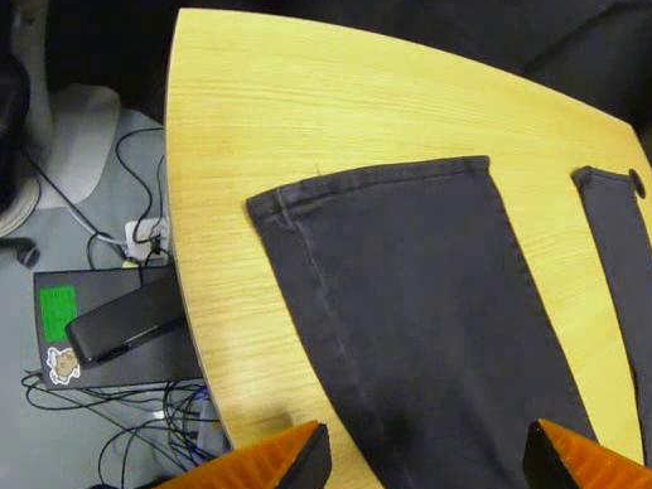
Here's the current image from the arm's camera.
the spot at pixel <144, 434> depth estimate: 743 millimetres
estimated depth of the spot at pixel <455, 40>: 662 millimetres
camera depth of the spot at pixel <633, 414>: 279 millimetres
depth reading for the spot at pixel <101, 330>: 349 millimetres
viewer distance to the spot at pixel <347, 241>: 215 millimetres
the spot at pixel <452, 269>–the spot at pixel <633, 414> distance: 283 millimetres
